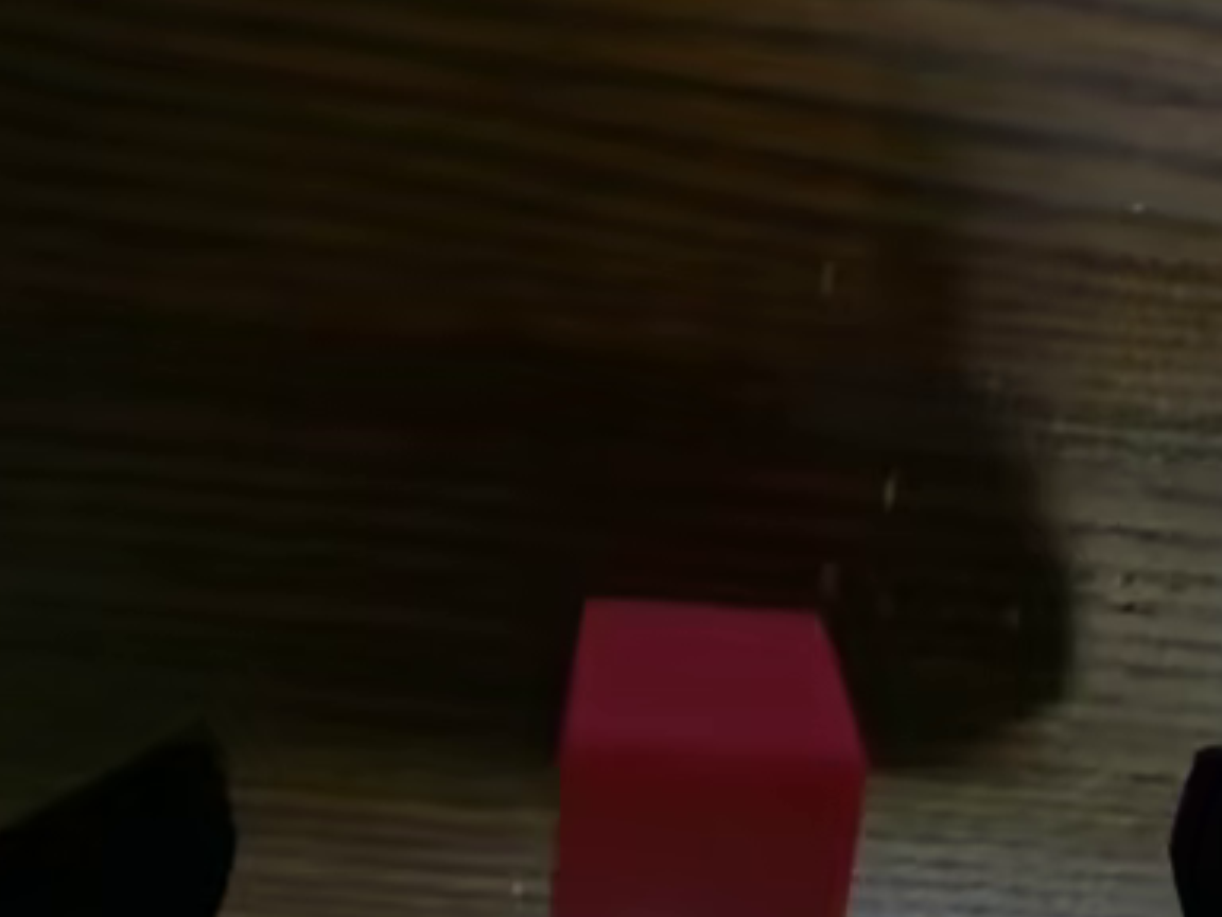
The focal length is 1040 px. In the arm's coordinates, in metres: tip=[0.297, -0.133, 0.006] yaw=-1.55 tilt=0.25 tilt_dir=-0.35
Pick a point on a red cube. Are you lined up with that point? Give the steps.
Red cube: pixel (708, 794)
Going straight down, the gripper lands at: (692, 808)
Error right in the image ≈ 0.001 m
Error up in the image ≈ 0.008 m
Image right, in the arm's axes = (cos(yaw), sin(yaw)) = (cos(-1.55), sin(-1.55)) = (0.021, -1.000)
Image up, in the arm's axes = (-sin(yaw), cos(yaw)) = (1.000, 0.021)
Move = error right * image right + error up * image up = 0.001 * (0.021, -1.000) + 0.008 * (1.000, 0.021) = (0.008, -0.001) m
Target = tip + move = (0.297, -0.133) + (0.008, -0.001) = (0.305, -0.134) m
Length of the move = sqrt(0.008^2 + (-0.001)^2) = 0.008 m
Lined up (within 0.02 m)? 0.008 < 0.02, so yes
